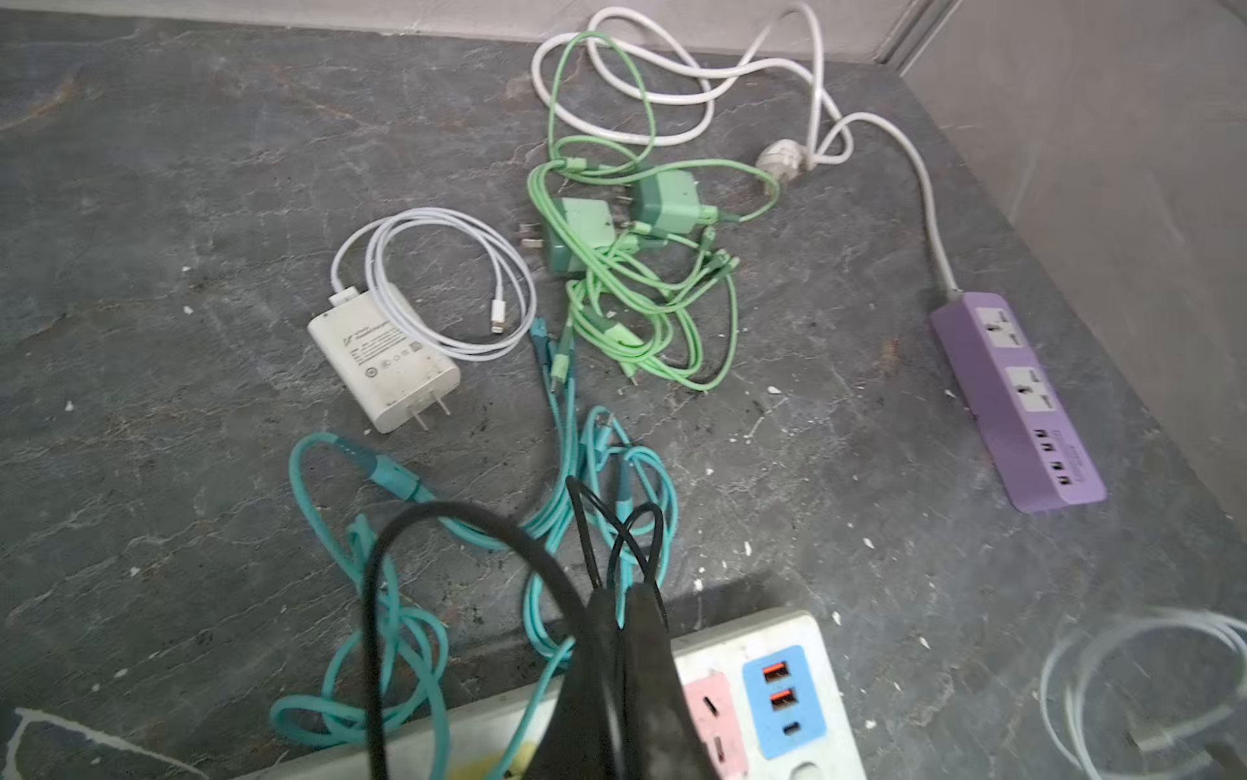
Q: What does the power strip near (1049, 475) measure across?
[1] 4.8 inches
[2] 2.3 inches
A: 2
